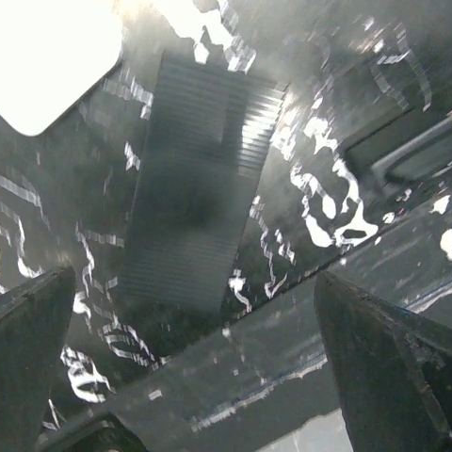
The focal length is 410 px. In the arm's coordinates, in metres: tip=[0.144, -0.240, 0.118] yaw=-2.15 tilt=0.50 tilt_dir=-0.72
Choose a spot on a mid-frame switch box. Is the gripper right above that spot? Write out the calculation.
Mid-frame switch box: pixel (198, 180)
Going straight down, the gripper lands at: (181, 192)
Error right in the image ≈ 0.009 m
Error up in the image ≈ 0.007 m
Image right, in the arm's axes = (cos(yaw), sin(yaw)) = (cos(-2.15), sin(-2.15)) = (-0.547, -0.837)
Image up, in the arm's axes = (-sin(yaw), cos(yaw)) = (0.837, -0.547)
Move = error right · image right + error up · image up = 0.009 · (-0.547, -0.837) + 0.007 · (0.837, -0.547) = (0.001, -0.011) m
Target = tip + move = (0.144, -0.240) + (0.001, -0.011) = (0.145, -0.251) m
Length of the move = √(0.001² + (-0.011)²) = 0.011 m
Lined up (within 0.02 m)? 0.011 < 0.02, so yes
